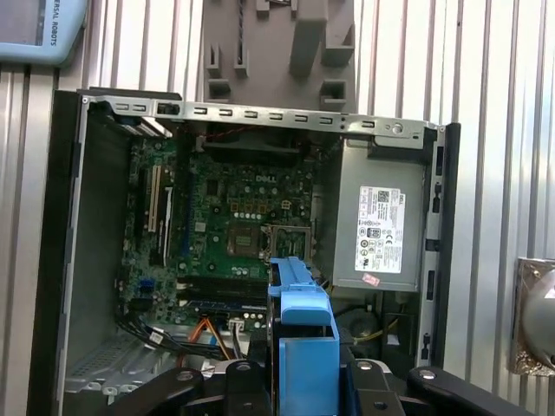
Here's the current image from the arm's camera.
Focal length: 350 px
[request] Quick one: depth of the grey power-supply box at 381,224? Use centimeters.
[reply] roughly 31.5 cm
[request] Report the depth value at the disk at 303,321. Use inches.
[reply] roughly 5.0 in
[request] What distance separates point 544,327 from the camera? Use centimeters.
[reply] roughly 44.2 cm
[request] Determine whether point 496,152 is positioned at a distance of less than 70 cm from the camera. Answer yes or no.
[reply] yes
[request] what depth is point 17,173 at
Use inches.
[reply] roughly 18.5 in
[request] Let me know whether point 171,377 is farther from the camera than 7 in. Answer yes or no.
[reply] no
